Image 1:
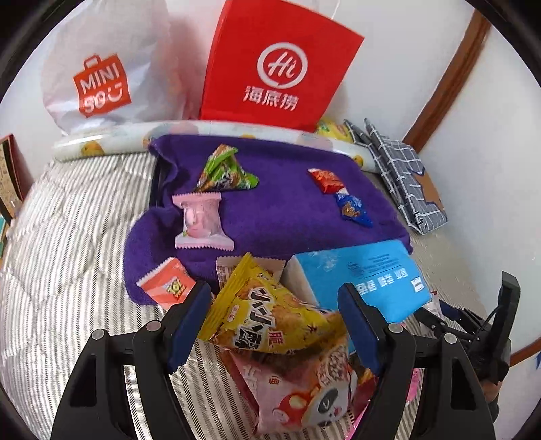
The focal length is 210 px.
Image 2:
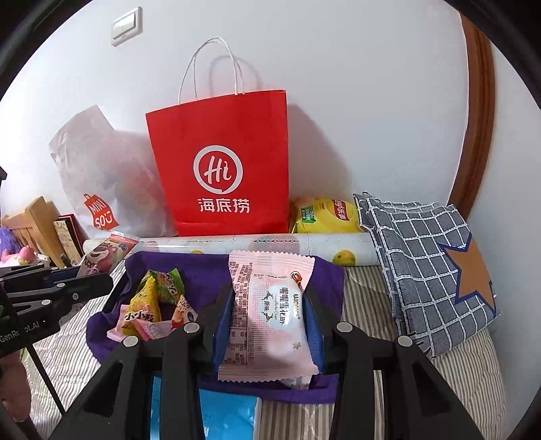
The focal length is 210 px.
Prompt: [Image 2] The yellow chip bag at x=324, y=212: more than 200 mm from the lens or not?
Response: Yes

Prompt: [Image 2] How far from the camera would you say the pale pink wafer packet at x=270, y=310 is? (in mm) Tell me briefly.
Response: Depth: 98 mm.

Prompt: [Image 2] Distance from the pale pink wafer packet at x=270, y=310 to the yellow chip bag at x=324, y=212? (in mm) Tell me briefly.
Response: About 321 mm, straight-line.

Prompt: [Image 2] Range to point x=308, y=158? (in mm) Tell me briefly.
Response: Roughly 394 mm from the viewpoint.

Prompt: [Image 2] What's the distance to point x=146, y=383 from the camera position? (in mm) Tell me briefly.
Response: Looks like 55 mm.

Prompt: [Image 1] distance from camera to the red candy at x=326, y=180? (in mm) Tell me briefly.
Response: I'd estimate 304 mm.

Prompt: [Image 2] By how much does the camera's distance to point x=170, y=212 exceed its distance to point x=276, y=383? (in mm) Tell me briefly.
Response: Around 224 mm deeper.

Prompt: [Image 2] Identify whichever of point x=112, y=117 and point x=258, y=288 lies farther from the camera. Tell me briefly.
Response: Point x=112, y=117 is the farther one.

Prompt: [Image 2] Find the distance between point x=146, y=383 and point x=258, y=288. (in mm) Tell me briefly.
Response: Somewhere around 72 mm.

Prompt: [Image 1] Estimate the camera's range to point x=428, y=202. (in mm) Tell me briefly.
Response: Depth: 434 mm.

